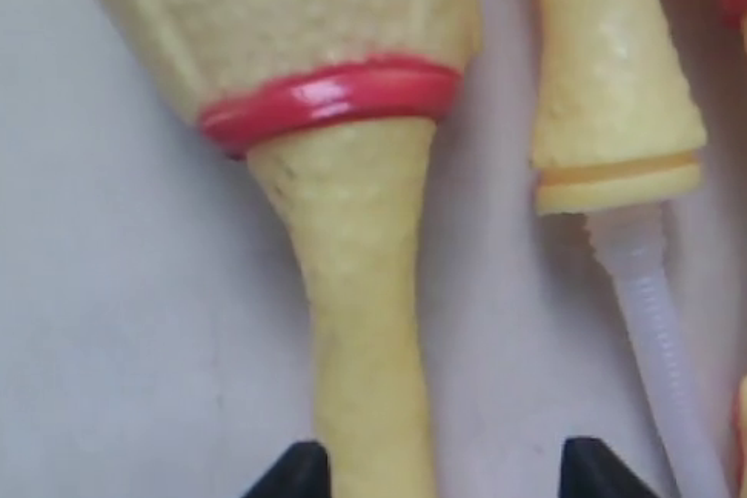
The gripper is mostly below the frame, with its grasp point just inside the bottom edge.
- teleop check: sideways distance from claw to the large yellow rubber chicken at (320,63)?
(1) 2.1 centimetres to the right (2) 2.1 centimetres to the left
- 2
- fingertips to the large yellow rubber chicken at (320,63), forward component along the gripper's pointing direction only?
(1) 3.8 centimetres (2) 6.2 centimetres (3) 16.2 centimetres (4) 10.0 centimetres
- 1
